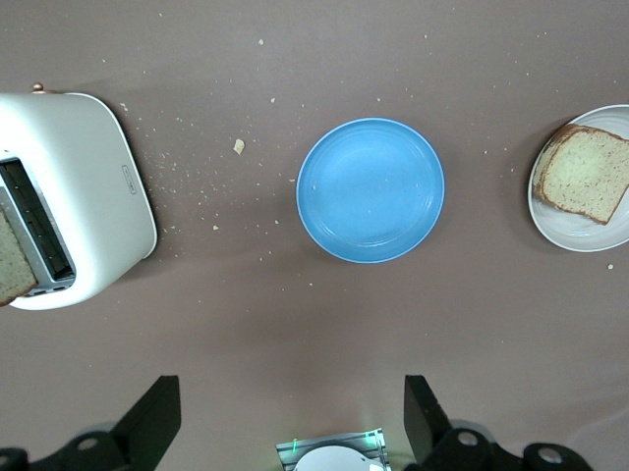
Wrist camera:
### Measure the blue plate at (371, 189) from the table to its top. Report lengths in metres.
0.017 m

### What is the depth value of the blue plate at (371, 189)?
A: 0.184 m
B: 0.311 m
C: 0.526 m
C

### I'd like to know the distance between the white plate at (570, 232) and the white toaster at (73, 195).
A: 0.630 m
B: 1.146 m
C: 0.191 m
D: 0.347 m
A

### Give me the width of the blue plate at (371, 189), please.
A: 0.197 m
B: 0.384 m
A

